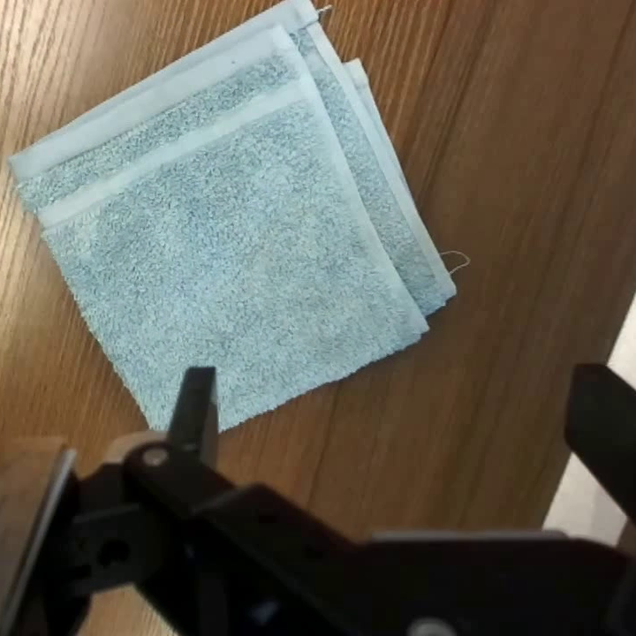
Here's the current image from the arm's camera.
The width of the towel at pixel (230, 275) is 15.8 cm.
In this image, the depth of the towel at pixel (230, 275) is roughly 34.1 cm.
